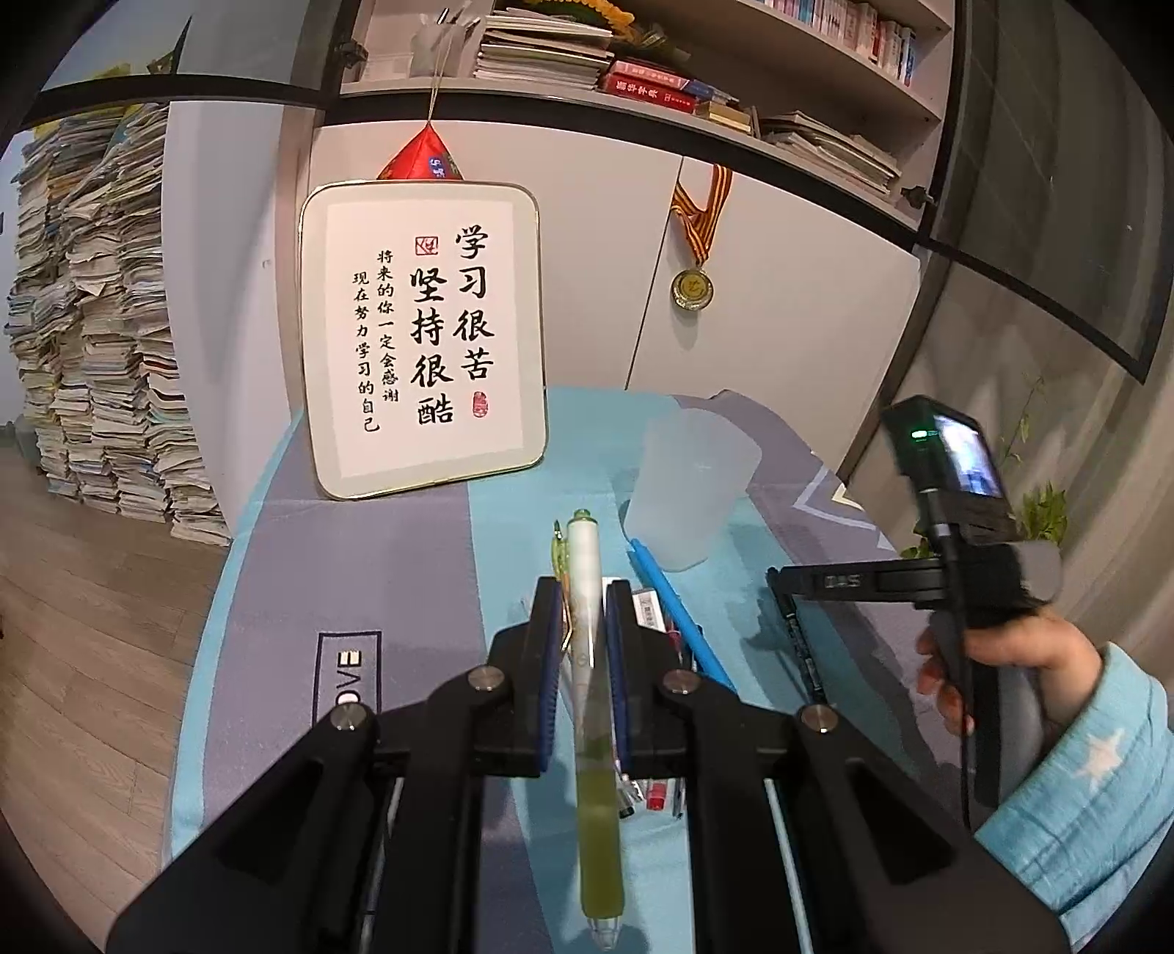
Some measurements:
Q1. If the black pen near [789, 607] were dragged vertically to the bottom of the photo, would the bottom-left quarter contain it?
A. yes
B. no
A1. B.

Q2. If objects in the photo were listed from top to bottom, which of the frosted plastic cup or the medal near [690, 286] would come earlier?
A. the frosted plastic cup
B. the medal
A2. B.

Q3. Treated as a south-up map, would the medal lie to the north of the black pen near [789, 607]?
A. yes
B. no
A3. B.

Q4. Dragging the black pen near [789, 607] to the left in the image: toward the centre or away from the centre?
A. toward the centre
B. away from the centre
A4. A.

